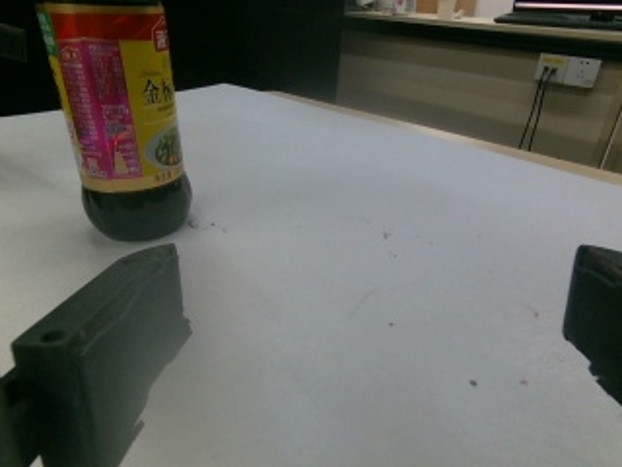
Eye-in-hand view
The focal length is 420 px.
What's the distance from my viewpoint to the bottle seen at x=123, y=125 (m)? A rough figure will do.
0.23m
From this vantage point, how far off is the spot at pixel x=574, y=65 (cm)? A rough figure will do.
123cm
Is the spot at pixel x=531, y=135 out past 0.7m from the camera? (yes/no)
Yes
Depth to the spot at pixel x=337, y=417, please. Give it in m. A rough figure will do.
0.16m
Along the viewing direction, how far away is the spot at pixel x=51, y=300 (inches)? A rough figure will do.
9in
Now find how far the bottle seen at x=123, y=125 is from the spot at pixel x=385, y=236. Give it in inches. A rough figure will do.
7in
